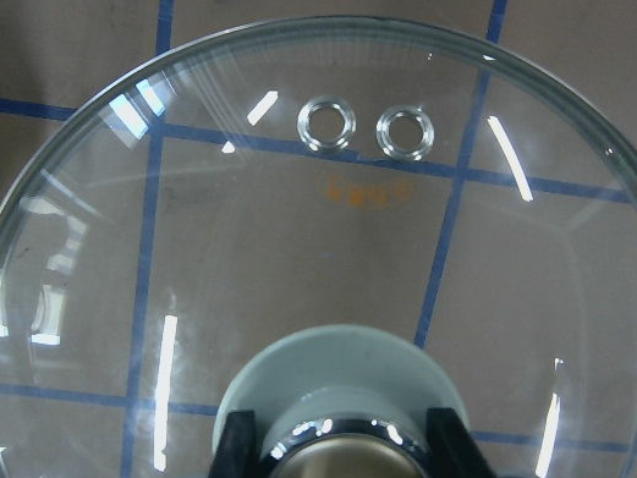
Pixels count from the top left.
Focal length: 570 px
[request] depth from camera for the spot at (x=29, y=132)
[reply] 40.8 cm.
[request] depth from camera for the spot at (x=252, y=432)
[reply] 14.3 cm.
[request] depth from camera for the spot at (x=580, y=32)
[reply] 42.2 cm.
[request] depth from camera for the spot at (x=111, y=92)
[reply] 18.5 cm.
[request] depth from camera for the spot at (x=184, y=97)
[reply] 20.0 cm.
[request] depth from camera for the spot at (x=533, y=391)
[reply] 46.9 cm.
